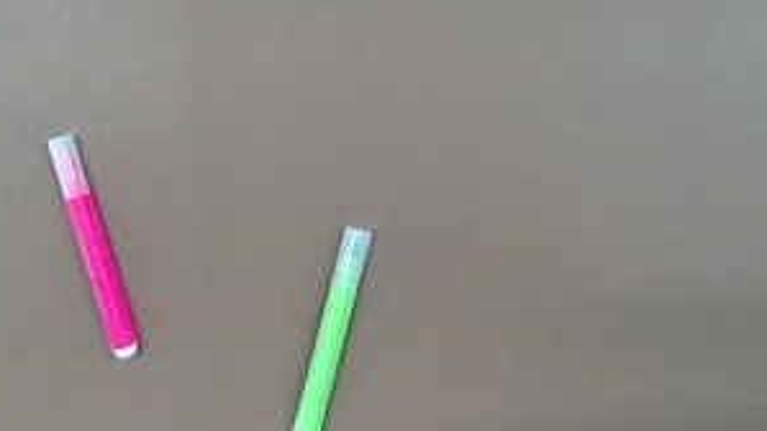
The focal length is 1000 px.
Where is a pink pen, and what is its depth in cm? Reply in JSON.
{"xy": [62, 147], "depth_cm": 56.4}
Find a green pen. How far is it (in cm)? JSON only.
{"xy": [352, 247], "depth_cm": 56.5}
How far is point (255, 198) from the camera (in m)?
0.57
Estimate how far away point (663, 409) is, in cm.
57.9
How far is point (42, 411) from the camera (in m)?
0.60
